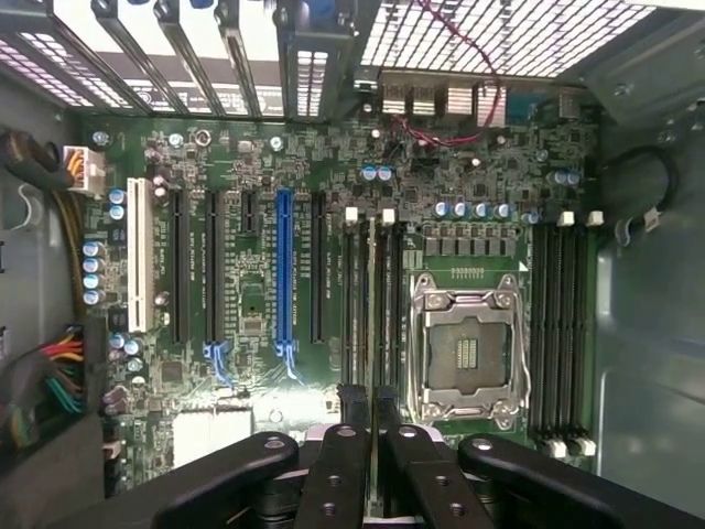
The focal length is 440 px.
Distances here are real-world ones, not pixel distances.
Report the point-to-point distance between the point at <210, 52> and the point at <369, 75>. 0.095 meters.
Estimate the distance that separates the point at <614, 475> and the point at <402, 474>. 0.260 meters.
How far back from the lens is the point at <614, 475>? 0.276 meters.
